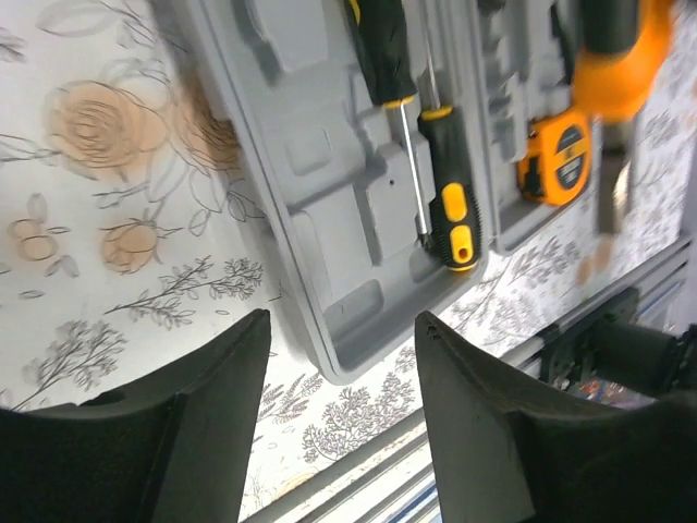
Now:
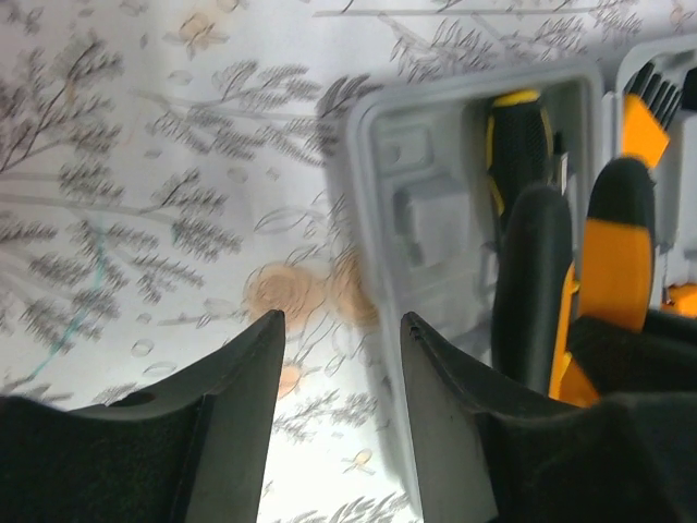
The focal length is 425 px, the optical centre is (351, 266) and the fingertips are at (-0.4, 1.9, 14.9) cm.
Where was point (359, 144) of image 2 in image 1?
out of view
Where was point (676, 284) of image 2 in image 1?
[536, 118]
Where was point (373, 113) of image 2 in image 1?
out of view
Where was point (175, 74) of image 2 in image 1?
out of view
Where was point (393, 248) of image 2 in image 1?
[243, 63]
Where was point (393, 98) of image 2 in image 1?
out of view
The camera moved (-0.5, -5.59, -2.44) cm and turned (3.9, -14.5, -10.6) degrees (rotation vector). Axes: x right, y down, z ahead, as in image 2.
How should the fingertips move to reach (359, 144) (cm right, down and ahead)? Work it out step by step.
Match in image 1: out of view, so can't triangulate
Depth by eye ~ 14.9 cm
Right of the camera = (x - centre x) * depth / focal length = (359 - 351) * 14.9 / 425 = 0.3 cm
Down from the camera = (y - centre y) * depth / focal length = (144 - 266) * 14.9 / 425 = -4.3 cm
Offset = (right, down, depth) - fingertips = (0.3, -4.3, 14.9) - (-0.4, 1.9, 14.9) = (0.7, -6.2, 0.0) cm
Would the fingertips close on that exact spot? no
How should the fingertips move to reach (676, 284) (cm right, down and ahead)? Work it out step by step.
Match in image 1: (536, 118)
Lens distortion: small
Without the rotation = (536, 118) rotated by (-3.9, 14.5, 10.6) degrees = (704, 180)
Shift in y = 180 - 284 = -104 px
Pixels from centre = 180 - 266 = -86 px
Depth = (focal length * move down - pixels from centre * move ahead) / shift = (425 * (-5.59) - (-86) * (-2.44)) / (-104) = (-2375.75 - 209.84) / (-104) = -2585.59 / (-104) = 24.9 cm
Right of the camera ~ 19.4 cm
Down from the camera ~ 1.1 cm
Offset = (right, down, depth) - fingertips = (19.4, 1.1, 24.9) - (-0.4, 1.9, 14.9) = (19.8, -0.8, 10.0) cm
Would the fingertips close on that exact spot? no
